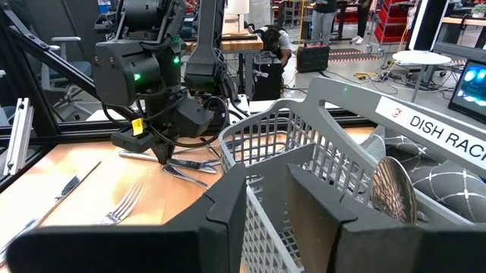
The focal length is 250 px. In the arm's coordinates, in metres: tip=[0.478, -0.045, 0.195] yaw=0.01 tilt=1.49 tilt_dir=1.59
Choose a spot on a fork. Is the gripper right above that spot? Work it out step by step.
Fork: at (122, 209)
Spot straight below the gripper: below the picture
Offset right in the picture ≈ -0.195 m
Offset up in the picture ≈ 0.189 m
Picture right, in the arm's axes = (cos(yaw), sin(yaw)) = (cos(0.01), sin(0.01)) = (1.000, 0.010)
Picture up, in the arm's axes = (-sin(yaw), cos(yaw)) = (-0.010, 1.000)
Move = offset right * picture right + offset up * picture up = -0.195 * (1.000, 0.010) + 0.189 * (-0.010, 1.000) = (-0.197, 0.187) m
Target = tip + move = (0.478, -0.045) + (-0.197, 0.187) = (0.281, 0.142) m
Length of the move = sqrt((-0.197)^2 + 0.187^2) = 0.272 m
Lined up (within 0.02 m)? 0.272 >= 0.02, so no
